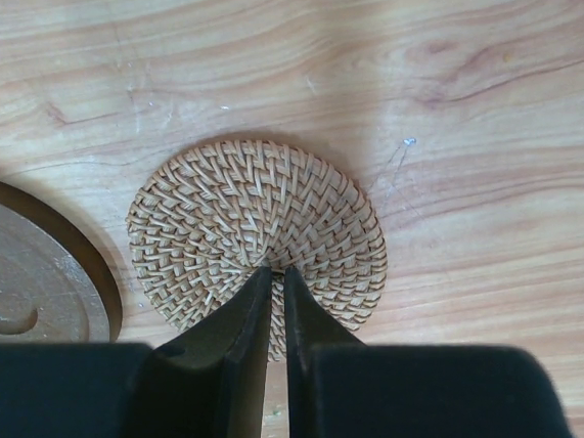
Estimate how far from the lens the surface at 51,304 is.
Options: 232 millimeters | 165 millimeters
165 millimeters

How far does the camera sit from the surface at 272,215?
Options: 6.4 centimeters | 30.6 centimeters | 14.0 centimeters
14.0 centimeters

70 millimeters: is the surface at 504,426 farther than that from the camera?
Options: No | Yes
No

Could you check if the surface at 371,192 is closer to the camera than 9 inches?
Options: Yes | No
Yes

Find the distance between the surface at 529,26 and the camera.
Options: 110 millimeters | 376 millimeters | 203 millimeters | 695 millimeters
110 millimeters

